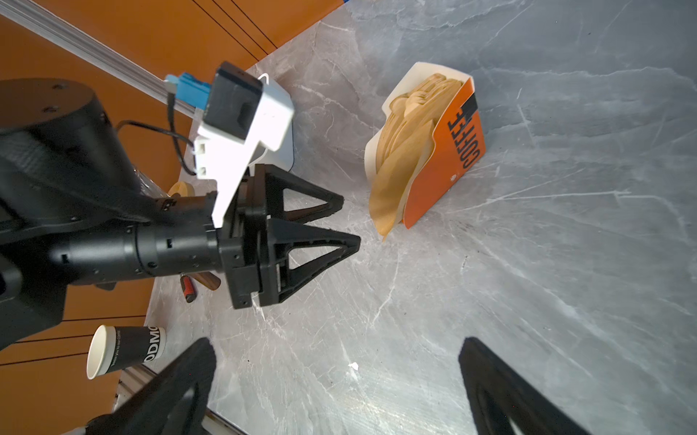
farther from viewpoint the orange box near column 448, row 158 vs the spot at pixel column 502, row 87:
the spot at pixel column 502, row 87
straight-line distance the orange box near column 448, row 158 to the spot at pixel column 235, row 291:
21.1 centimetres
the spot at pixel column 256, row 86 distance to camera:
13.4 centimetres
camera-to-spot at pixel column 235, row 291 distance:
17.0 centimetres
